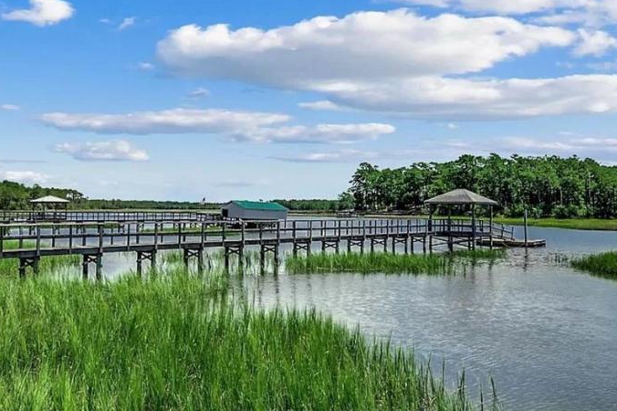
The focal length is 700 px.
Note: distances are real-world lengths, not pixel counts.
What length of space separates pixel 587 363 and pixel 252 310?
245 inches

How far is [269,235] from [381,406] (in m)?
36.2

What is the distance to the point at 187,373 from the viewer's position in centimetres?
898

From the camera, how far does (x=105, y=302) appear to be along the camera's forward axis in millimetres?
13130

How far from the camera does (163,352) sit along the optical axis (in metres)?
9.32

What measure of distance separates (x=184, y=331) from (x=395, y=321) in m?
6.93

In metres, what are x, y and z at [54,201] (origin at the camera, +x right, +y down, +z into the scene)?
(-19.79, -0.40, 56.77)

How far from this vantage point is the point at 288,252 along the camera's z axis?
38728mm

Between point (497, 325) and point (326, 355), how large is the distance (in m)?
7.98

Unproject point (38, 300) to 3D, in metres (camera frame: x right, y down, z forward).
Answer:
(-4.86, 1.71, 13.31)

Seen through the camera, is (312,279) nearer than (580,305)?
No

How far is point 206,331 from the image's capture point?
423 inches

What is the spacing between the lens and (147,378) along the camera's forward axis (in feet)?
27.0

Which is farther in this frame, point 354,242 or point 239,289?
point 354,242

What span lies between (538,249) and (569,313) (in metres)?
23.6

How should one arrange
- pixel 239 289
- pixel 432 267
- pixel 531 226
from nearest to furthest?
1. pixel 239 289
2. pixel 432 267
3. pixel 531 226

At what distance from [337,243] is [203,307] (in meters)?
21.4

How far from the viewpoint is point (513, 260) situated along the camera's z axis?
32999mm

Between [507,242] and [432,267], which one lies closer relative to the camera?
[432,267]

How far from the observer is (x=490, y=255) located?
34684 millimetres

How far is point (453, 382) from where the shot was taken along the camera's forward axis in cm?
1069

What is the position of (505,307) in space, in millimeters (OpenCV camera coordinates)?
(5367, 2774, 18759)

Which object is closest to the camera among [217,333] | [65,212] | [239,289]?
[217,333]
